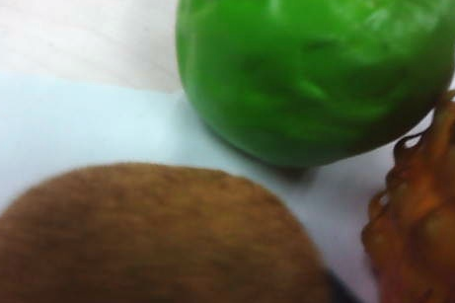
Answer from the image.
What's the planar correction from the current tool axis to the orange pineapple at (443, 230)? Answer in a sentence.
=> Aiming the tool tip at the orange pineapple at (443, 230) without moving forward requires 62 millimetres to the right and 10 millimetres up.
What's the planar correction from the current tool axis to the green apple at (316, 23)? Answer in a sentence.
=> Aiming the tool tip at the green apple at (316, 23) without moving forward requires 37 millimetres to the right and 44 millimetres up.
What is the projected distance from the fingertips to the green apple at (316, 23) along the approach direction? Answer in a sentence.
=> In the gripper's forward direction, the gap from the tips to the green apple at (316, 23) measures 32 millimetres.
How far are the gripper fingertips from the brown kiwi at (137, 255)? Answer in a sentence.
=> The brown kiwi at (137, 255) sits 21 millimetres from the gripper's fingertips.
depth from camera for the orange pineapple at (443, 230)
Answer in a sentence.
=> The camera is separated from the orange pineapple at (443, 230) by 94 millimetres.
